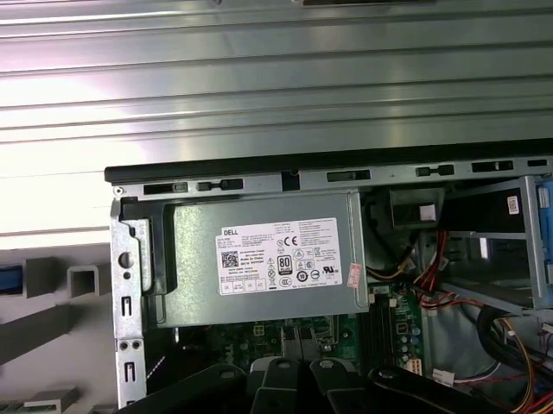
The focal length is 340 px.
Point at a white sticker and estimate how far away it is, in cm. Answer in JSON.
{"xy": [287, 254], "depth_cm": 21.6}
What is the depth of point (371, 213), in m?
0.369
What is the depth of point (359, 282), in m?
0.216
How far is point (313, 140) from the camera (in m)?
0.381
